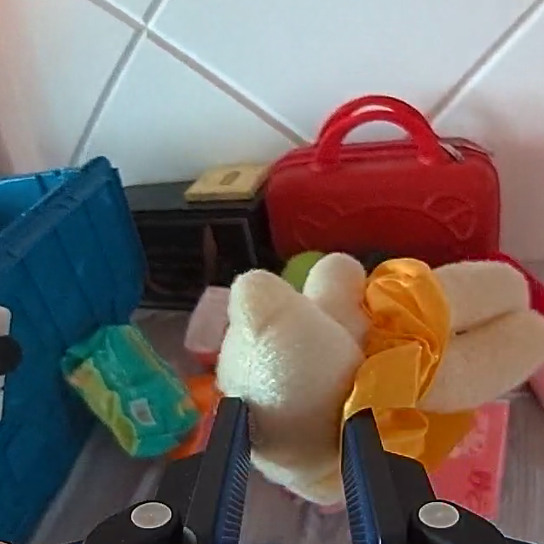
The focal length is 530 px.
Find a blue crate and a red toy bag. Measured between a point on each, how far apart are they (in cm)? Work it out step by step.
Blue crate: pixel (47, 246), depth: about 49.5 cm
Red toy bag: pixel (421, 197), depth: about 60.7 cm
Offset in the image plane: about 40.9 cm
Depth offset = 60.7 - 49.5 = 11.2 cm
Straight-line distance = sqrt(offset in the image plane^2 + depth offset^2) = sqrt(40.9^2 + 11.2^2) = 42.4 cm
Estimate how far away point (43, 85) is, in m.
0.791
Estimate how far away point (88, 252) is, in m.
0.563
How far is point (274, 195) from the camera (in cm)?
65.6
